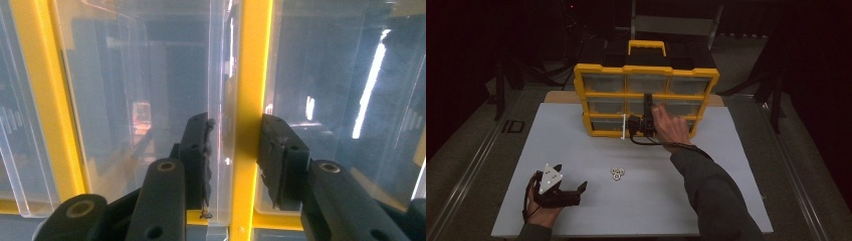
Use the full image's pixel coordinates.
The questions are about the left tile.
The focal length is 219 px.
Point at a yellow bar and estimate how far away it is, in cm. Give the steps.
Pixel: (248, 100)
Edge pixels: (236, 119), (260, 121)
Size in pixels = √((260 − 236)² + (121 − 119)²) = 24 px
Physical size ≈ 1.0 cm
Depth = focal length × physical size ÷ size in pixels = 219 × 1.0 ÷ 24 = 9.1 cm
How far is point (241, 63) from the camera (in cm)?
9.0
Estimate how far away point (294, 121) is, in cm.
18.4
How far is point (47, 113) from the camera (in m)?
0.103
